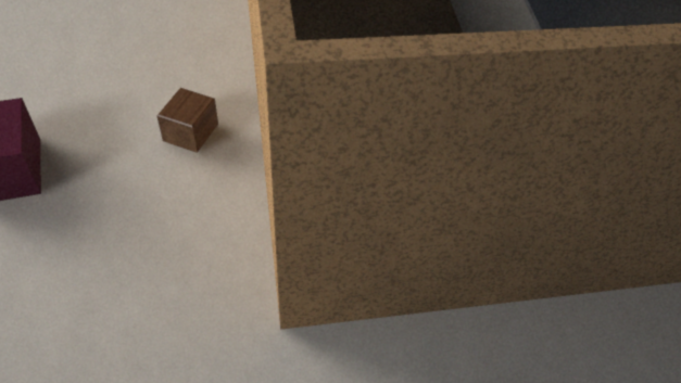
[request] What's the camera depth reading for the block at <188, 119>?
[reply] roughly 19.8 in
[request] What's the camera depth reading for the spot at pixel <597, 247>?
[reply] roughly 16.1 in
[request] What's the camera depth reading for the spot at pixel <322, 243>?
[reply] roughly 14.2 in
